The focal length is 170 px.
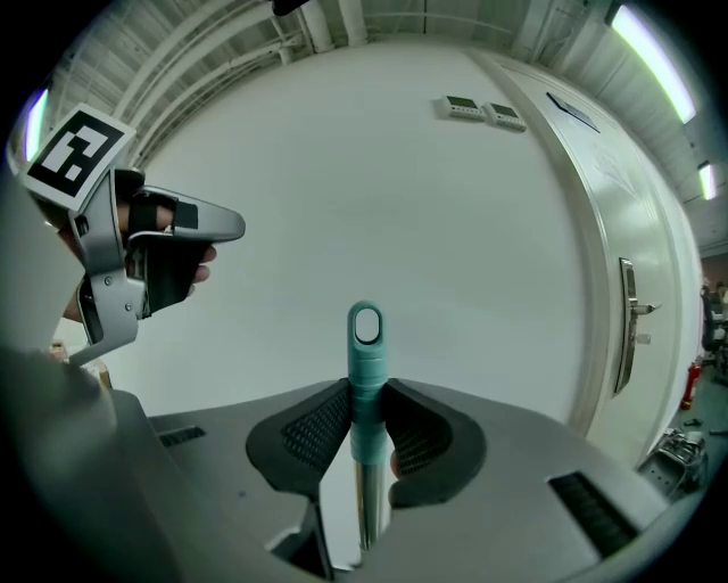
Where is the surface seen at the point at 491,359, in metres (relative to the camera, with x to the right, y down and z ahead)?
(0.182, 0.100, 0.208)

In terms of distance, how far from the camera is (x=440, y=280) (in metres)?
0.229

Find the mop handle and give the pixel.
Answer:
[365, 341]

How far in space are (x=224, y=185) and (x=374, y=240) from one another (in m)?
0.424

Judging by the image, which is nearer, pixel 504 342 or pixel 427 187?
pixel 504 342

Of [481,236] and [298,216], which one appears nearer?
[481,236]

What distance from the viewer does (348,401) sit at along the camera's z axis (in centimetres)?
9.2

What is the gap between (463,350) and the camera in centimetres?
21.5

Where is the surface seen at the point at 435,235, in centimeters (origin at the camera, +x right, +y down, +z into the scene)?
(10.0, -8.1, 23.6)

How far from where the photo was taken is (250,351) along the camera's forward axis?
260 mm

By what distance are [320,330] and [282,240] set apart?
163 millimetres

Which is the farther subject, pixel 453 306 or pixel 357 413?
pixel 453 306

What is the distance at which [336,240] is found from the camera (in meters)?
0.255

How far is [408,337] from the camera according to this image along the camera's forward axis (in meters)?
0.228

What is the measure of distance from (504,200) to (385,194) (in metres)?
0.206

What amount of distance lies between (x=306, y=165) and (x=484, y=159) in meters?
0.338

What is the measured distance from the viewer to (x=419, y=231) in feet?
0.786

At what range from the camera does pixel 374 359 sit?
0.306ft
